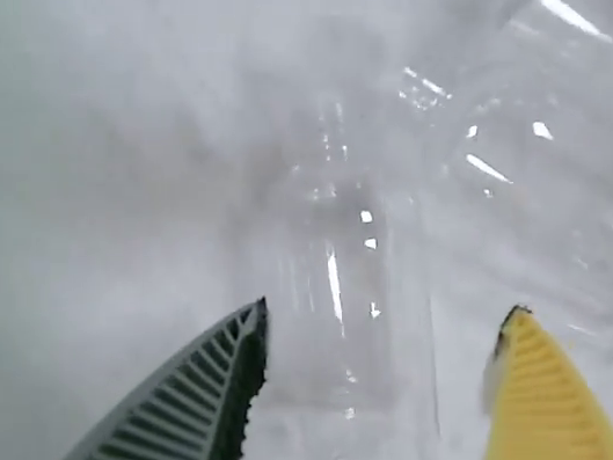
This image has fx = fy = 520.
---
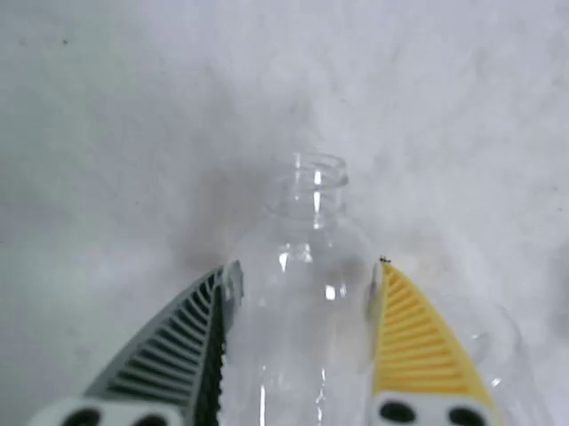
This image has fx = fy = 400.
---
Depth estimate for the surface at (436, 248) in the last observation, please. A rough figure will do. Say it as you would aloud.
Thirteen centimetres.
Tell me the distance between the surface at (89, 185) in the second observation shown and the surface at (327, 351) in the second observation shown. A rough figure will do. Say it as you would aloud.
Nine centimetres.
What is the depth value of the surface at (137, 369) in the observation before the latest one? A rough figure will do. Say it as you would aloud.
Nineteen centimetres.
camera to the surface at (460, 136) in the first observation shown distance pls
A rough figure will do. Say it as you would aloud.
Sixteen centimetres.
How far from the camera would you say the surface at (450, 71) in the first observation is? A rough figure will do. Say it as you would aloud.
Sixteen centimetres.
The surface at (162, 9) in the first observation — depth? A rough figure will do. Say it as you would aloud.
Sixteen centimetres.
